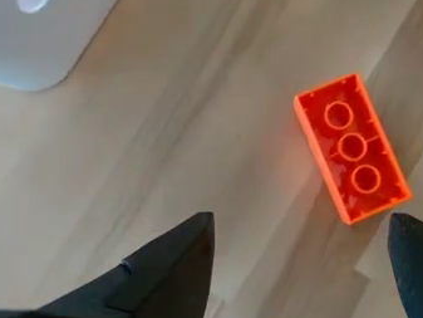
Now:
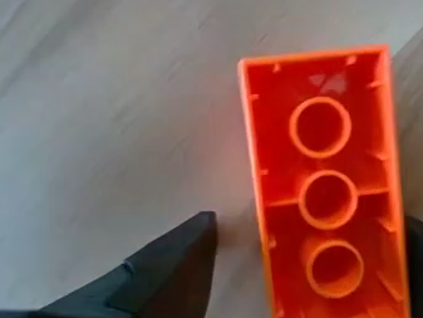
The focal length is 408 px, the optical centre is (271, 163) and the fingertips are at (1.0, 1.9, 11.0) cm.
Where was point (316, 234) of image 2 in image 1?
[350, 165]
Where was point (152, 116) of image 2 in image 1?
[255, 135]
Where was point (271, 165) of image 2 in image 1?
[321, 138]
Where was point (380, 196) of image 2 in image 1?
[377, 142]
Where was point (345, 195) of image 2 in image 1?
[361, 144]
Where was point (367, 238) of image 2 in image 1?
[376, 164]
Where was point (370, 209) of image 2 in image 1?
[375, 149]
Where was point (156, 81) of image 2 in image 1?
[254, 117]
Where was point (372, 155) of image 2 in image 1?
[367, 122]
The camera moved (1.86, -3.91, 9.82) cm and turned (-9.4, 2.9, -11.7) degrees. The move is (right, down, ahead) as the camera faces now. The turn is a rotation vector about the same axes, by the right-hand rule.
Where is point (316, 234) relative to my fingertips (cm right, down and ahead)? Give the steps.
Match in image 1: (350, 165)
Lens distortion: small
Corrected for the turn = (350, 165) rotated by (9.4, -2.9, 11.7) degrees = (334, 112)
Disparity in y = 112 - 234 = -122 px
Pixels from centre = 112 - 163 = -51 px
Depth = (focal length × move down - pixels from centre × move ahead) / disparity = (408 × (-3.91) - (-51) × 9.82) / (-122) = (-1595.28 - (-500.82)) / (-122) = -1094.46 / (-122) = 9.0 cm
Right of the camera = (x - centre x) × depth / focal length = (316 - 271) × 9.0 / 408 = 1.0 cm
Down from the camera = (y - centre y) × depth / focal length = (234 - 163) × 9.0 / 408 = 1.6 cm
Offset = (right, down, depth) - fingertips = (1.0, 1.6, 9.0) - (1.0, 1.9, 11.0) = (0.0, -0.3, -2.0) cm
Is that point where the fingertips would close? yes
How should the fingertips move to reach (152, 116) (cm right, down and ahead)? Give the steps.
Match in image 1: (255, 135)
Lens distortion: small
Corrected for the turn = (255, 135) rotated by (9.4, -2.9, 11.7) degrees = (247, 62)
Disparity in x = 247 - 152 = 95 px
Pixels from centre = 247 - 271 = -24 px
Depth = (focal length × move right - pixels from centre × move ahead) / disparity = (408 × 1.86 - (-24) × 9.82) / 95 = (758.88 - (-235.68)) / 95 = 994.56 / 95 = 10.5 cm
Right of the camera = (x - centre x) × depth / focal length = (152 - 271) × 10.5 / 408 = -3.1 cm
Down from the camera = (y - centre y) × depth / focal length = (116 - 163) × 10.5 / 408 = -1.2 cm
Offset = (right, down, depth) - fingertips = (-3.1, -1.2, 10.5) - (1.0, 1.9, 11.0) = (-4.1, -3.1, -0.5) cm
Is that point where the fingertips would close? no
